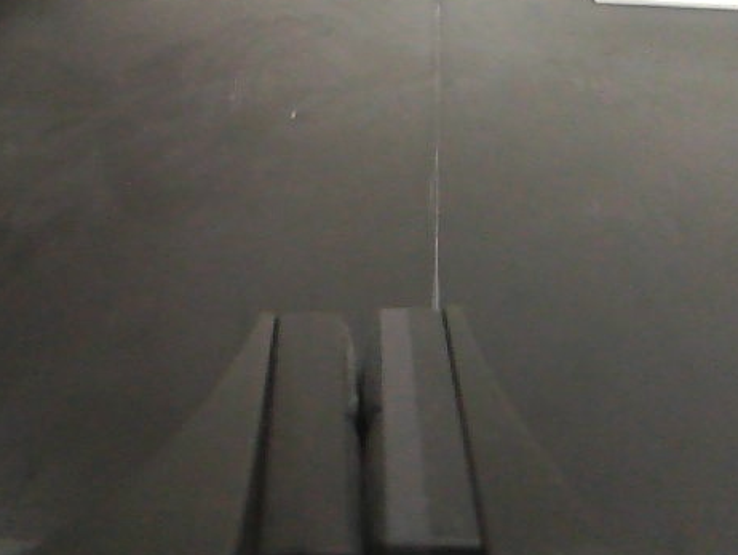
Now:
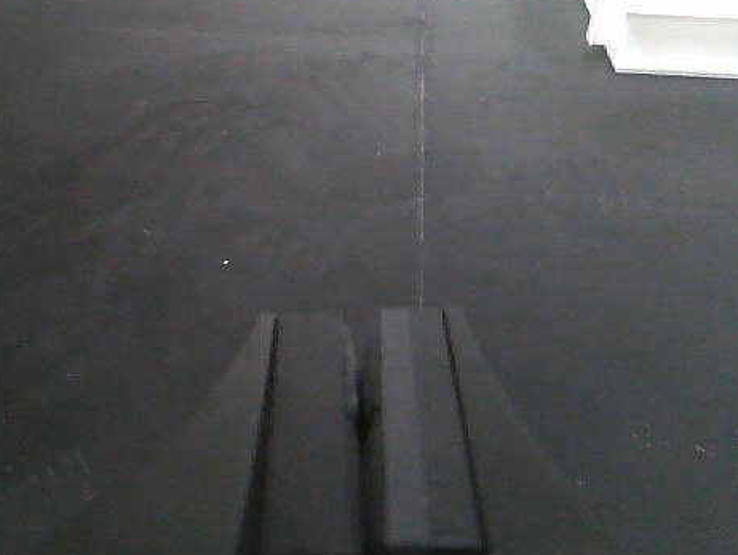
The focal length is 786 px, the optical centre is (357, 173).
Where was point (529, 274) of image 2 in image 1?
[513, 126]
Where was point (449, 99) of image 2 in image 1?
[458, 20]
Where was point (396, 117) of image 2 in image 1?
[416, 31]
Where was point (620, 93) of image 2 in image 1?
[600, 17]
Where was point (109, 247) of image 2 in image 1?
[200, 105]
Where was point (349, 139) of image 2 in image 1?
[377, 45]
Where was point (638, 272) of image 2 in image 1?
[595, 126]
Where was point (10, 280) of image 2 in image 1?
[132, 123]
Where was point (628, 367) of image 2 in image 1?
[579, 176]
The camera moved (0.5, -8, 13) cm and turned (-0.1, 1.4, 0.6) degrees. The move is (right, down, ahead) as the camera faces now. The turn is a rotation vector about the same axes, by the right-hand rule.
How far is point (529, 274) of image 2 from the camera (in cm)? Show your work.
Same point in image 1: (513, 126)
Lens distortion: small
Corrected for the turn = (513, 126) rotated by (0.1, -1.4, -0.6) degrees = (493, 123)
Disparity in y = 123 - 274 = -151 px
Pixels from centre = 123 - 173 = -50 px
Depth = (focal length · move down - pixels from centre · move ahead) / disparity = (786 · (-8) - (-50) · 13) / (-151) = (-6288 - (-650)) / (-151) = -5638 / (-151) = 37.3 cm
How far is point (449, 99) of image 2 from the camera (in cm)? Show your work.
Same point in image 1: (458, 20)
Lens distortion: small
Corrected for the turn = (458, 20) rotated by (0.1, -1.4, -0.6) degrees = (437, 18)
Disparity in y = 18 - 99 = -81 px
Pixels from centre = 18 - 173 = -155 px
Depth = (focal length · move down - pixels from centre · move ahead) / disparity = (786 · (-8) - (-155) · 13) / (-81) = (-6288 - (-2015)) / (-81) = -4273 / (-81) = 52.8 cm
